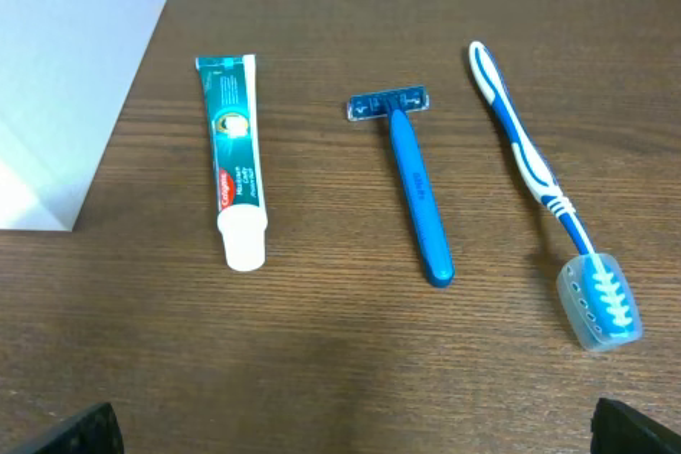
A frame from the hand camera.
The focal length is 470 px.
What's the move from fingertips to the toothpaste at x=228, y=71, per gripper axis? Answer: It needs 6.7 centimetres left, 5.8 centimetres up and 21.1 centimetres forward.
